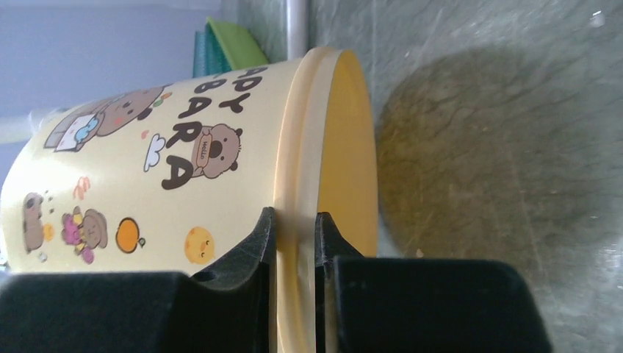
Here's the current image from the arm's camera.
- the surface at <388, 266>/the surface at <272, 147> closer to camera: surface at <388, 266>
- measured depth of the surface at <101, 151> (mm): 165
- distance from the surface at <130, 70> to the surface at <272, 147> (mm): 905
- viewer distance to the surface at <130, 70> (mm): 850
- the surface at <578, 168> depth estimate (mm): 167
